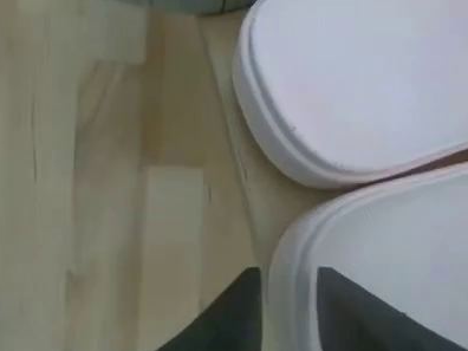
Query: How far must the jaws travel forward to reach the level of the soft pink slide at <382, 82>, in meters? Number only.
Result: 0.039
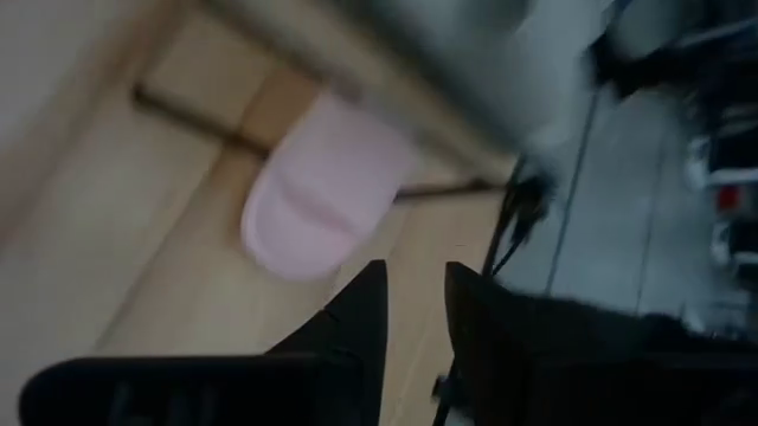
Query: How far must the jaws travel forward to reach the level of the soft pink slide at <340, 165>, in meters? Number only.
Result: 0.192
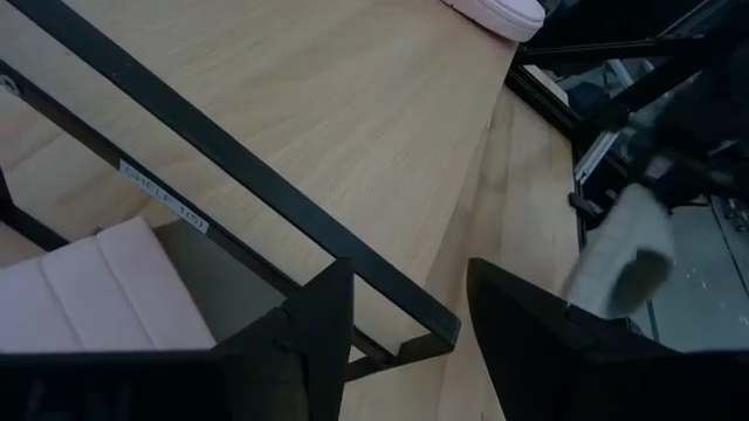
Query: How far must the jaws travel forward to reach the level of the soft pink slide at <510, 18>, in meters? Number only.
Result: 0.285
